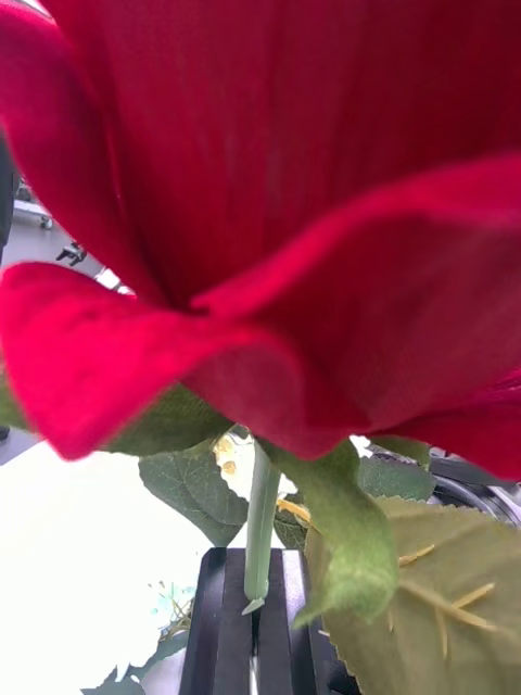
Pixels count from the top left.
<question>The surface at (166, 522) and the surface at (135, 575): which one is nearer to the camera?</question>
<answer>the surface at (135, 575)</answer>
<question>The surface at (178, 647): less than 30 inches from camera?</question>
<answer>yes</answer>
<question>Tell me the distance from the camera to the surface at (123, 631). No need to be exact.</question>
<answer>18 inches</answer>
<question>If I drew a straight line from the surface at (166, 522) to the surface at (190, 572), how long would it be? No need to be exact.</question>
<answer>3 inches</answer>
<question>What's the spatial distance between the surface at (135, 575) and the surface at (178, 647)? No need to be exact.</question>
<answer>4 inches</answer>
